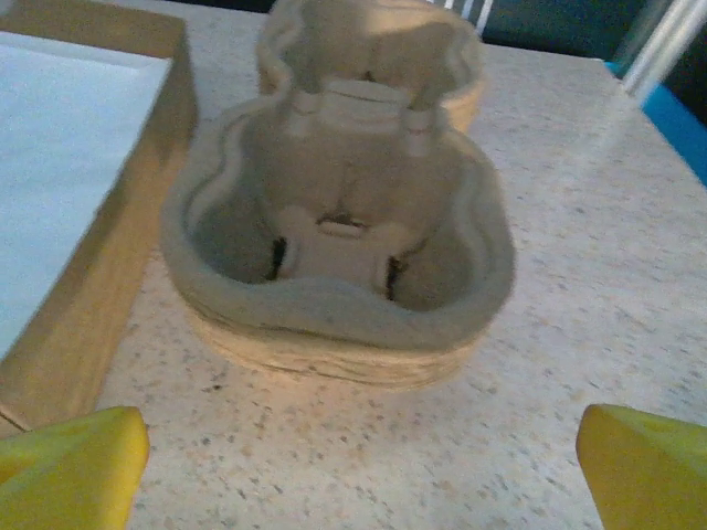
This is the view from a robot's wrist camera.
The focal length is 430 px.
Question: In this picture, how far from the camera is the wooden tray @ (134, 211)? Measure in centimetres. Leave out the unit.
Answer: 17

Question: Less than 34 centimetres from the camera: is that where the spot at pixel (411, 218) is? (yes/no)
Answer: yes

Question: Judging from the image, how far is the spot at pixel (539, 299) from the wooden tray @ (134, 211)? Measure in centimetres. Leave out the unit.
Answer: 19

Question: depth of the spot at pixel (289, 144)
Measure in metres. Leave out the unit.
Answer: 0.17

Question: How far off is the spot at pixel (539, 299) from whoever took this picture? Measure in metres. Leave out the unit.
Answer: 0.22

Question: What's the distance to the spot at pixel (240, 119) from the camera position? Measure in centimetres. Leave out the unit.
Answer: 15

